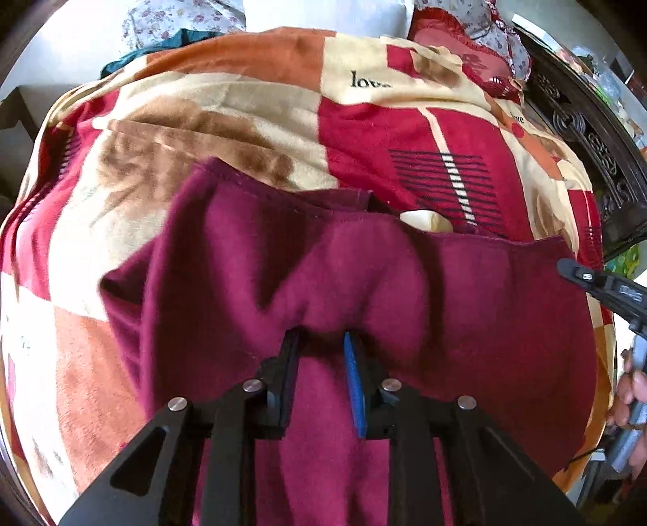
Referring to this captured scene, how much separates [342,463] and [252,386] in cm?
7.7

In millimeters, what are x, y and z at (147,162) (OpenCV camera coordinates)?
(-143, -90, 153)

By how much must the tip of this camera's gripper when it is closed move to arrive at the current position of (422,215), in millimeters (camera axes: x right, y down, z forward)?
(68, -73, 25)

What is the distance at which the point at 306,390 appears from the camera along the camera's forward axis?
11.7 centimetres

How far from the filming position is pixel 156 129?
0.149 meters

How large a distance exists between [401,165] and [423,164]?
2.4 centimetres

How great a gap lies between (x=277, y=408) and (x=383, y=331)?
69mm

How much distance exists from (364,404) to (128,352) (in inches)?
5.10

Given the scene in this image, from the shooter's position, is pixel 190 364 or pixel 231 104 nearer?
pixel 190 364

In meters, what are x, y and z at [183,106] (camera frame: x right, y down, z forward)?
(-0.126, -0.152, 0.164)

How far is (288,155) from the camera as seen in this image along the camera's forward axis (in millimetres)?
182

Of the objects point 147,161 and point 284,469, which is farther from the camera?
point 147,161

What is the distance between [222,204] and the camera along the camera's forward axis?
11.4 cm

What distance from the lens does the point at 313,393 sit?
11.6 cm

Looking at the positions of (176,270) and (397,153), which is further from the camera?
(397,153)

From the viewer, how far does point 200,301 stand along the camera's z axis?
0.374 ft

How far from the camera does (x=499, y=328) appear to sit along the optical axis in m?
0.127

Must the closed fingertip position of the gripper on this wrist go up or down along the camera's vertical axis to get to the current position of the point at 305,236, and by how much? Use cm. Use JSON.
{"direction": "up", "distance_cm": 5.3}

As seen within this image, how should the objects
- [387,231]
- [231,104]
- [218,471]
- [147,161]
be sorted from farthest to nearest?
[231,104]
[147,161]
[387,231]
[218,471]

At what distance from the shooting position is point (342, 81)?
0.240 meters

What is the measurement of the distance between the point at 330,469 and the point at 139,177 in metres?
0.239

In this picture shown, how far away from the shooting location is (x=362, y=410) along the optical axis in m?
0.071

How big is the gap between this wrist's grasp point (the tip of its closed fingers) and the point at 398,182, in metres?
0.149

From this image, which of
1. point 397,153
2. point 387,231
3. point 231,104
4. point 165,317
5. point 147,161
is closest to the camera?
point 165,317

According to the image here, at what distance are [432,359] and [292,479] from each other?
105mm

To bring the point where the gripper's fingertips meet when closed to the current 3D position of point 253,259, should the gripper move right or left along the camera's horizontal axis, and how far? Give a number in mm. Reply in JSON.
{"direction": "left", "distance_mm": 33}

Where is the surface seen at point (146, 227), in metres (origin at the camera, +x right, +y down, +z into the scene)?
(-0.115, -0.029, 0.132)
